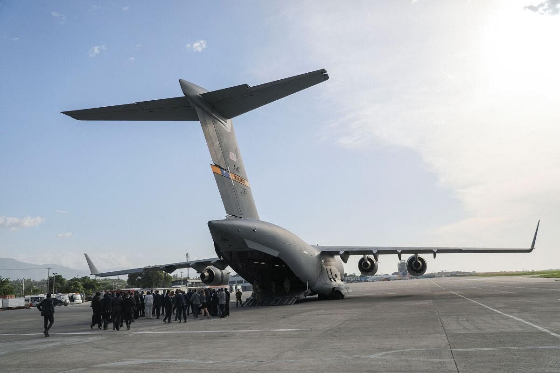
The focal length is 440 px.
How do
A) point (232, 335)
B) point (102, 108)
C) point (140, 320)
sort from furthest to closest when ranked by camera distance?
point (140, 320) > point (102, 108) > point (232, 335)

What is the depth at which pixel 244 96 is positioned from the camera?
1470 centimetres

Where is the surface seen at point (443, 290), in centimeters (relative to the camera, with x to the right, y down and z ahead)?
(1122, 715, 3016)

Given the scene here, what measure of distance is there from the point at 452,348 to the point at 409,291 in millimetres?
26526

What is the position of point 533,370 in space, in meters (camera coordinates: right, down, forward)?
(3.00, 2.18, 5.22)

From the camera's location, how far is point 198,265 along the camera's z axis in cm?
2395

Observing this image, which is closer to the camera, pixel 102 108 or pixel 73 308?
pixel 102 108

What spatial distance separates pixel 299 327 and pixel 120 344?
13.8 ft

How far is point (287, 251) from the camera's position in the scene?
1930 centimetres

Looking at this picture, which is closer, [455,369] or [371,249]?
[455,369]

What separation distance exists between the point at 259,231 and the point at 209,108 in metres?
5.19

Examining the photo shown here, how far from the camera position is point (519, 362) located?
225 inches

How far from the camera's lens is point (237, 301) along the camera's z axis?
79.8 feet

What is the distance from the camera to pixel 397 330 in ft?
31.0

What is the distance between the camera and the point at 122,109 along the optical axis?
1404 cm

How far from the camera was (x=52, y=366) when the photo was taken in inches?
275

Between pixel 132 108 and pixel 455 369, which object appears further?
pixel 132 108

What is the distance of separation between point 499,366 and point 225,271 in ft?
68.2

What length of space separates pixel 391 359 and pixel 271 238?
12.1 meters

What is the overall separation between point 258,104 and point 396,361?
10323 mm

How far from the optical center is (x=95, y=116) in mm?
13852

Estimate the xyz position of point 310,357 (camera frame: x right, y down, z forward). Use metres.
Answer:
(0.47, 2.61, 6.70)

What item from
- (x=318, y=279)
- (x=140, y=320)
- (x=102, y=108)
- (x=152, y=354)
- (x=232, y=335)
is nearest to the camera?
(x=152, y=354)
